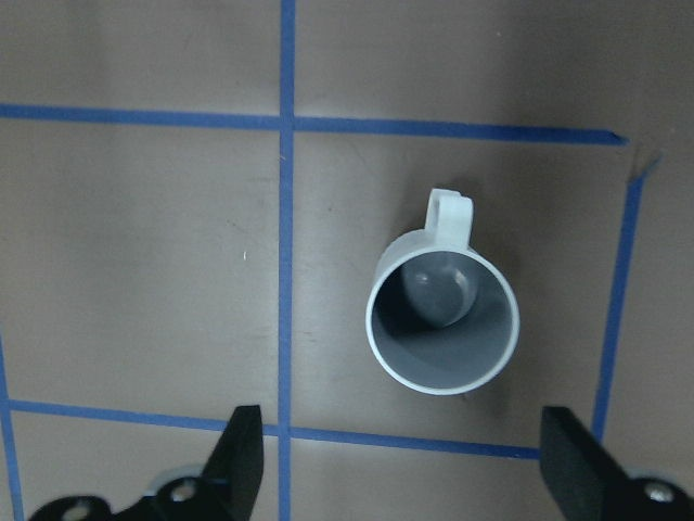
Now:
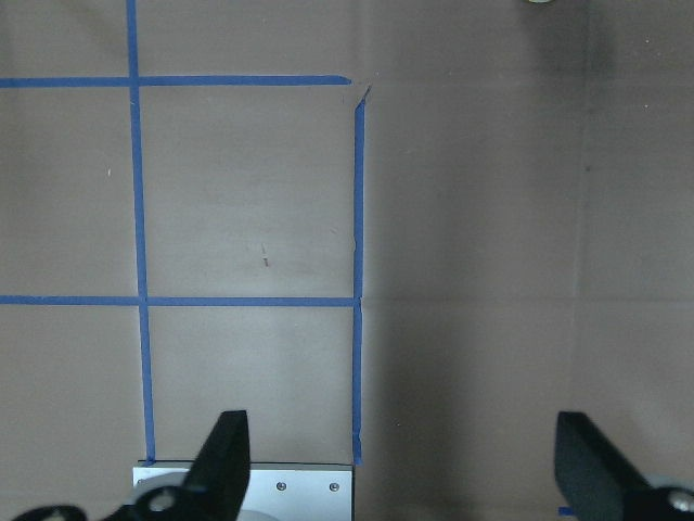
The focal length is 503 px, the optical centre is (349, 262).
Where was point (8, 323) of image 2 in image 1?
[99, 443]
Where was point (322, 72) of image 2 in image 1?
[585, 121]
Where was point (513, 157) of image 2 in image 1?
out of view
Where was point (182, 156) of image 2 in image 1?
[353, 239]
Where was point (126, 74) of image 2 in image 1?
[276, 111]
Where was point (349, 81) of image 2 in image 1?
[624, 141]
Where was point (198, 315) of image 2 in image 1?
[359, 454]
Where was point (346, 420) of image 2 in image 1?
out of view
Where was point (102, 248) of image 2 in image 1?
[230, 357]
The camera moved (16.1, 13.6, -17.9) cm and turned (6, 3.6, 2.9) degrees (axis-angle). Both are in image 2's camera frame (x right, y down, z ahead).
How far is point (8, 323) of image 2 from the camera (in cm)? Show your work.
Match in image 1: (99, 443)
Lens distortion: small
Without the rotation = (99, 443) rotated by (-6, -3.6, -2.9) degrees = (57, 527)
Disparity in y = 527 - 323 = 204 px
Pixels from centre = 527 - 262 = 265 px
Depth = (focal length * move down - pixels from centre * move ahead) / disparity = (503 * 13.6 - 265 * (-17.9)) / 204 = (6840.8 - (-4743.5)) / 204 = 11584.3 / 204 = 56.8 cm
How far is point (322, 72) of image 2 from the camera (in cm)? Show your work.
Match in image 1: (585, 121)
Lens distortion: small
Without the rotation = (585, 121) rotated by (-6, -3.6, -2.9) degrees = (537, 169)
Disparity in x = 537 - 322 = 215 px
Pixels from centre = 537 - 349 = 188 px
Depth = (focal length * move right - pixels from centre * move ahead) / disparity = (503 * 16.1 - 188 * (-17.9)) / 215 = (8098.3 - (-3365.2)) / 215 = 11463.5 / 215 = 53.3 cm
